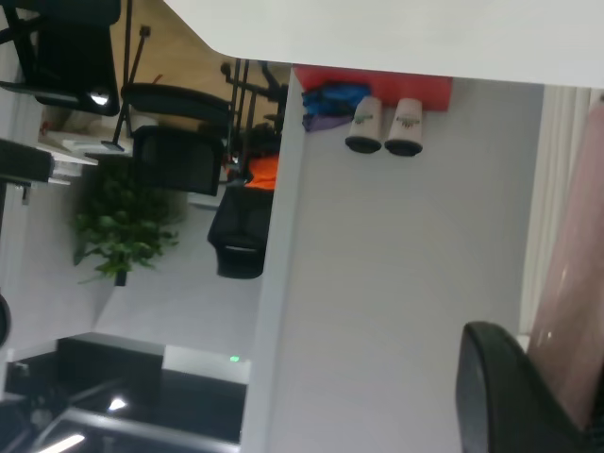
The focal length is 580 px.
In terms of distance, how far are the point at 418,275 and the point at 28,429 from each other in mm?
3289

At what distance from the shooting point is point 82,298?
3812mm

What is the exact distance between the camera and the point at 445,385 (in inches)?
49.73

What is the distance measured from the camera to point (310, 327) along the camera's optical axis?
1333 mm

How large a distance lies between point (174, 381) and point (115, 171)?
1.41 m

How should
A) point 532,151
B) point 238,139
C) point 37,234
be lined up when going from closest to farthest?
point 532,151, point 238,139, point 37,234

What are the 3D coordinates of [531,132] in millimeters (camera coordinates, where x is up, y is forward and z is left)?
(217, 1247, -478)

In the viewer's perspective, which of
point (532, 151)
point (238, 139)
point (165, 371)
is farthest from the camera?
point (165, 371)

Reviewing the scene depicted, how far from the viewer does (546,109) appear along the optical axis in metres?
1.07

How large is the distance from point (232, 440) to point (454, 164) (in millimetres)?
2938

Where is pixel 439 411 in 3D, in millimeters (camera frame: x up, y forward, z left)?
(-386, 1264, -285)

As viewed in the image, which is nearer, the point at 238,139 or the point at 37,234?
the point at 238,139

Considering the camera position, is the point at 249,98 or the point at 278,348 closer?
the point at 278,348

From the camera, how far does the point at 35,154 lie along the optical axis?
458 mm

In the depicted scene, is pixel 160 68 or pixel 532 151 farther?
pixel 160 68

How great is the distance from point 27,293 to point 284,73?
2.02m

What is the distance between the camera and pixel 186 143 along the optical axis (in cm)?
246.5

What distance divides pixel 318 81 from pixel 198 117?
1.14 m

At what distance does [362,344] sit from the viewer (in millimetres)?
1307

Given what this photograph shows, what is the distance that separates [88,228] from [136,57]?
165.0 centimetres

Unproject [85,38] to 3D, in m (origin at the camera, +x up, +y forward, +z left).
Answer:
(0.519, 1.548, 0.590)

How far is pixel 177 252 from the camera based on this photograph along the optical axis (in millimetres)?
3657

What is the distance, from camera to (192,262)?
11.901ft
